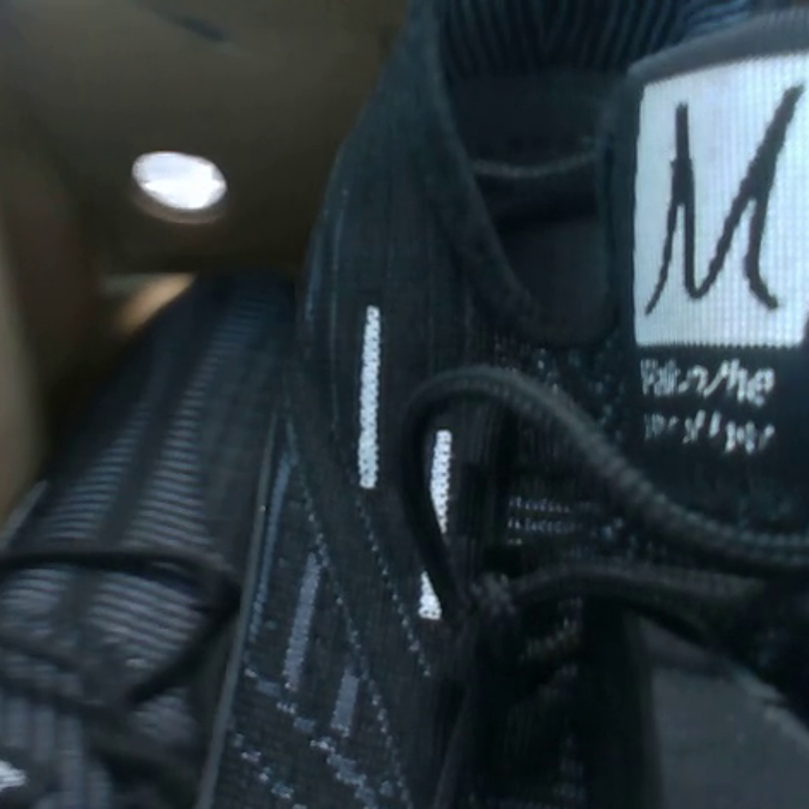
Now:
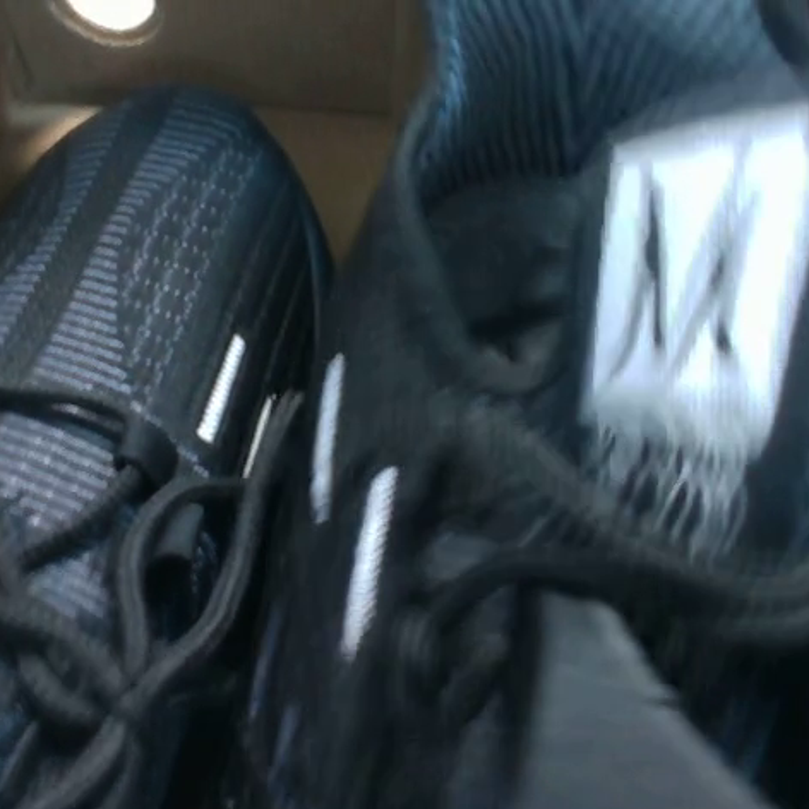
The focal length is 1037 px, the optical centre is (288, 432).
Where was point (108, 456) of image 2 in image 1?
[193, 601]
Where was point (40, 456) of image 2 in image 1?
[140, 607]
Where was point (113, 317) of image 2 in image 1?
[192, 480]
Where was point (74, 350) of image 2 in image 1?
[162, 511]
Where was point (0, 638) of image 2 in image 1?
[115, 767]
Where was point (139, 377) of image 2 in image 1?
[215, 531]
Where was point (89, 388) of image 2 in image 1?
[176, 544]
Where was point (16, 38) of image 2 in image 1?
[108, 225]
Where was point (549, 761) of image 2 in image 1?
on the gripper
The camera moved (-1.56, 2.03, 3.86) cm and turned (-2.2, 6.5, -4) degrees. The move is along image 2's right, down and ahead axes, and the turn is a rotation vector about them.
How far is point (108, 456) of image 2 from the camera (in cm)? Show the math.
In image 1: (193, 601)
Lens distortion: small
Corrected for the turn = (193, 601) rotated by (2.2, -6.5, 4) degrees = (63, 552)
Parallax in y = 552 - 456 = 96 px
Pixels from centre = 552 - 432 = 120 px
Depth = (focal length * move down - pixels from centre * move ahead) / parallax = (1037 * 2.03 - 120 * 3.86) / 96 = (2105.11 - 463.2) / 96 = 1641.91 / 96 = 17.1 cm
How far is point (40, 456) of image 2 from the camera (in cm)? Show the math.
In image 1: (140, 607)
Lens distortion: small
Corrected for the turn = (140, 607) rotated by (2.2, -6.5, 4) degrees = (8, 555)
Parallax in y = 555 - 456 = 99 px
Pixels from centre = 555 - 432 = 123 px
Depth = (focal length * move down - pixels from centre * move ahead) / parallax = (1037 * 2.03 - 123 * 3.86) / 99 = (2105.11 - 474.78) / 99 = 1630.33 / 99 = 16.5 cm
